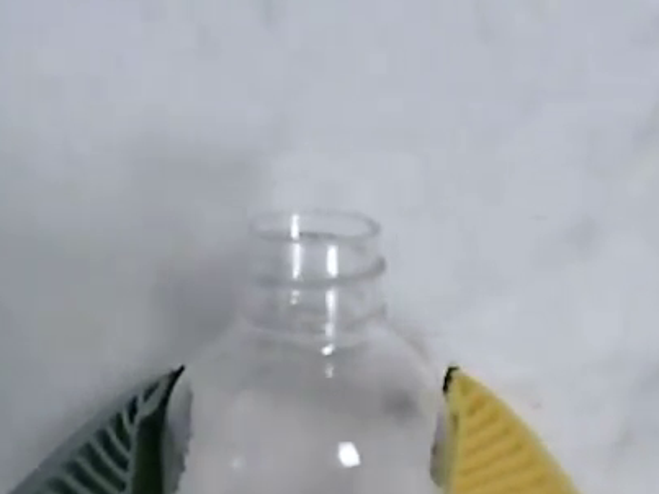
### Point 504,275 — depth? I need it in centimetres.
The depth is 12.6 centimetres.

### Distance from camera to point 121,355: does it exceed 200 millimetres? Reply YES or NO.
NO

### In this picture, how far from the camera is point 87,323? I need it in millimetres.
127 millimetres or so.

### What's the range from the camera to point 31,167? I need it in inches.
It's about 4.9 inches away.

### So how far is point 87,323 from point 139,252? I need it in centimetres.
approx 1.6 centimetres

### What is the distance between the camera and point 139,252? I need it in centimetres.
I'd say 12.5 centimetres.

